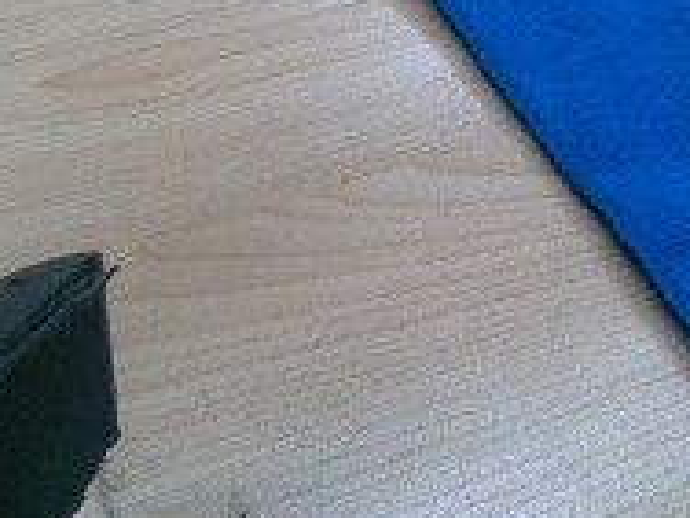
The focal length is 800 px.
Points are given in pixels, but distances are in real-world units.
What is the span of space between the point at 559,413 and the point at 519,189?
54 mm

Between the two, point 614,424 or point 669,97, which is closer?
point 614,424

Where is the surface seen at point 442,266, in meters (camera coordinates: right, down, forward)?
(0.020, 0.001, 0.164)

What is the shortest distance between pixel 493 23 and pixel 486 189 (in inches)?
2.16

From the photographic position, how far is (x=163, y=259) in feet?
0.529

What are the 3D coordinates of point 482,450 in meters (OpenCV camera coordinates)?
(0.025, 0.034, 0.142)

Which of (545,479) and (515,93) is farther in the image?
(515,93)

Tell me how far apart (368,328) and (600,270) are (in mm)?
52

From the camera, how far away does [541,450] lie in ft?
0.468

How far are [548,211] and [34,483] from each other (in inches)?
5.00

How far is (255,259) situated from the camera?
0.534 ft

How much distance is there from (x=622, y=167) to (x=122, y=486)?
126 millimetres

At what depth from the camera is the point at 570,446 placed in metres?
0.144

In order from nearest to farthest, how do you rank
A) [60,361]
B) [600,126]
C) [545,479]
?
[60,361] < [545,479] < [600,126]

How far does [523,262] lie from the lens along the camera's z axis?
0.167 metres

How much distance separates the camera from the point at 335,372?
14.9cm

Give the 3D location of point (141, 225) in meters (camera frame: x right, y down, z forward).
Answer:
(-0.042, -0.007, 0.166)

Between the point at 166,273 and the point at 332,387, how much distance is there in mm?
41

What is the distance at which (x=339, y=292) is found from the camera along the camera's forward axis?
0.159 metres

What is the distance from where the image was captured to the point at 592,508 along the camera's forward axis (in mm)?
137

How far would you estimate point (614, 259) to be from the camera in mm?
169

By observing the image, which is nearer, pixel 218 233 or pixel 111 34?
pixel 218 233

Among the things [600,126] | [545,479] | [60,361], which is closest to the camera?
[60,361]
